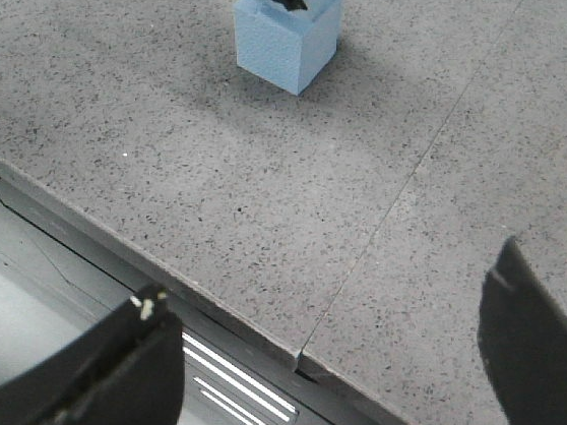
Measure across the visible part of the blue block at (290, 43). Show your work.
True size: about 8.0 cm
Edge pixels: (237, 46), (336, 42)
Size in pixels = sqrt((336 - 237)^2 + (46 - 42)^2) = 99 px
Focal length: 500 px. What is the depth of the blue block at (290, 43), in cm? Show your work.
Distance = focal length * true size / size in pixels = 500 * 8.0 / 99 = 40.4 cm
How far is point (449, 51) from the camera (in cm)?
44.7
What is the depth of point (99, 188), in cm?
33.7
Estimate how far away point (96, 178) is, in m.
0.341
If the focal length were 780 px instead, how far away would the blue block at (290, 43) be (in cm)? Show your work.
Distance = focal length * true size / size in pixels = 780 * 8.0 / 99 = 63.0 cm
